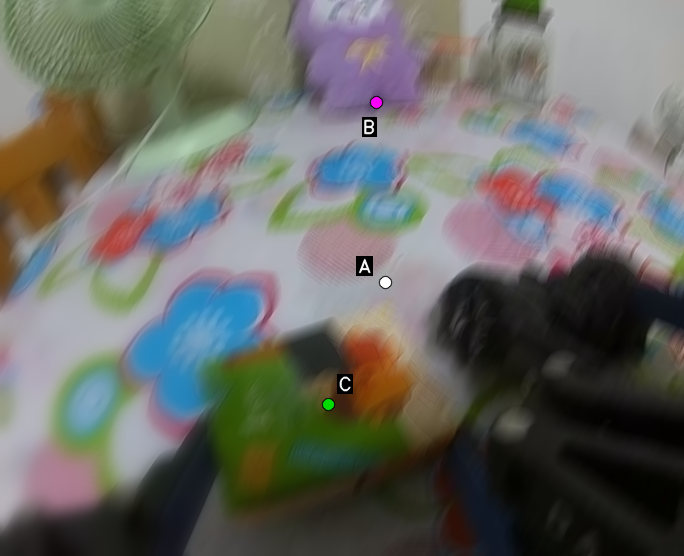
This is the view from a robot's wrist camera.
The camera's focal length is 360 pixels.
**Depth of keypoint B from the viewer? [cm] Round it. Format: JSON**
{"estimate_cm": 39}

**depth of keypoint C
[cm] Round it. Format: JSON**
{"estimate_cm": 10}

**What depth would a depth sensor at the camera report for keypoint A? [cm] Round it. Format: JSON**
{"estimate_cm": 18}

